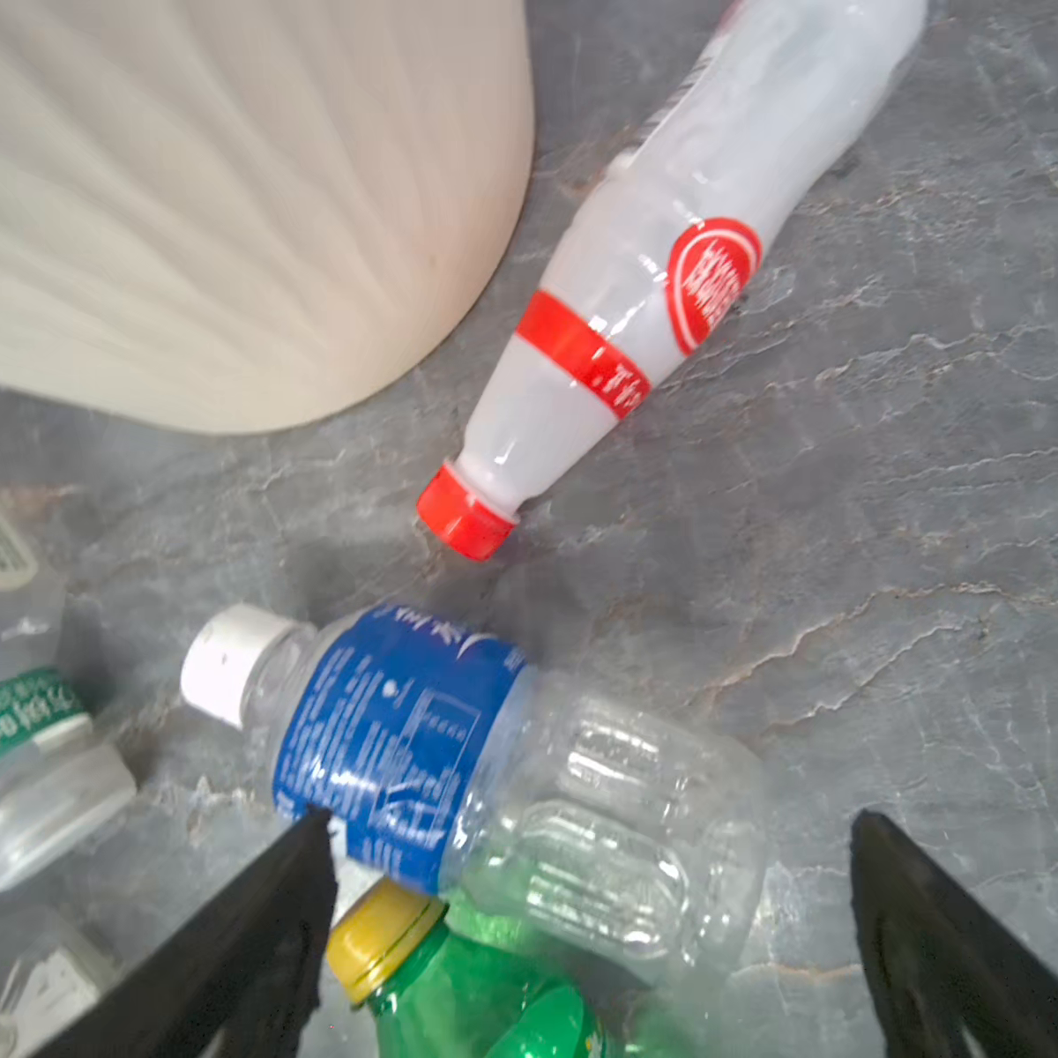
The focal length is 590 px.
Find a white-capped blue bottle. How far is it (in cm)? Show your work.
Location: (502, 787)
Edge pixels: (186, 658), (761, 883)
Size in pixels = √((761 - 186)² + (883 - 658)²) = 617 px
True size ≈ 16.3 cm
Distance from the camera = focal length × true size / size in pixels = 590 × 16.3 / 617 = 15.6 cm
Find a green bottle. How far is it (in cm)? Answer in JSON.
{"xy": [454, 997], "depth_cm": 16.0}
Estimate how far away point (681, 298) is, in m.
0.175
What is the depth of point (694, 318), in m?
0.180
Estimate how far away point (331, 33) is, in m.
0.104
